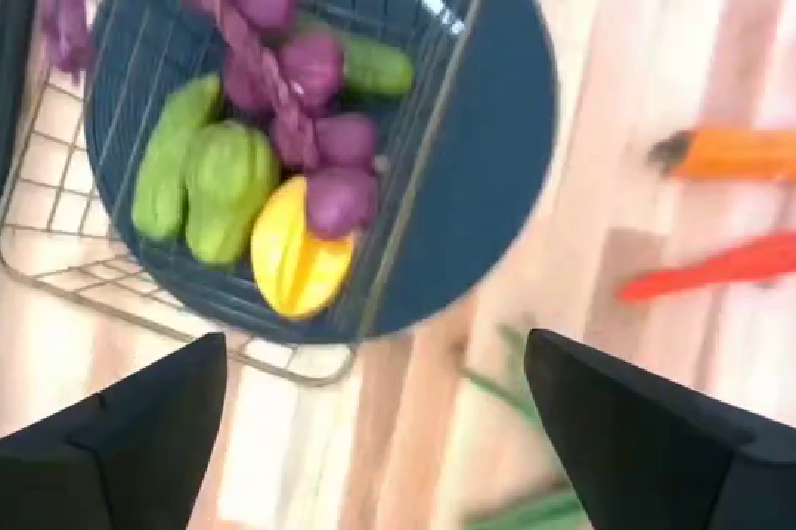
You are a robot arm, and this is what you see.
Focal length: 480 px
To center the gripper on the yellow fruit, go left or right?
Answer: left
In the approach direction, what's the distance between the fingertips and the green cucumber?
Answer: around 27.9 centimeters
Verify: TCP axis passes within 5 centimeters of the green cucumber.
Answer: nope
